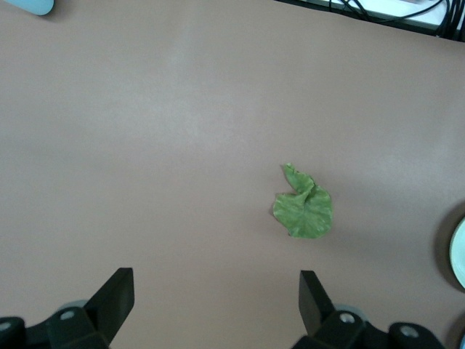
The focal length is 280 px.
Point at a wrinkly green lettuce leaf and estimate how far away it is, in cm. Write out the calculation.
Position in the image: (304, 212)
Edge pixels: (296, 237), (312, 178)
Span in the image = √((312 − 296)² + (237 − 178)²) = 61 px
True span ≈ 11.7 cm
Depth = focal length × true span / span in the image = 280 × 11.7 / 61 = 53.7 cm
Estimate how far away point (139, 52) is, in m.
0.538
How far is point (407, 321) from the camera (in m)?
0.545
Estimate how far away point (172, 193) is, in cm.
55.9
